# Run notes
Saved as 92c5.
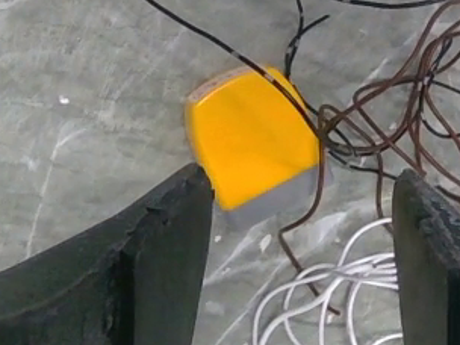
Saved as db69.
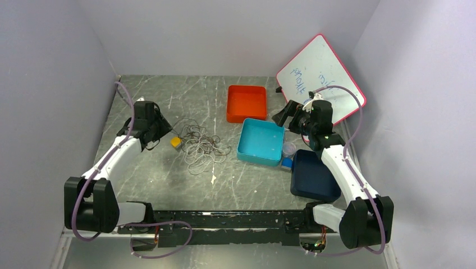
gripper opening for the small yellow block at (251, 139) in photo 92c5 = 0.039 m
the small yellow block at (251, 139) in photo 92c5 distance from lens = 0.230 m
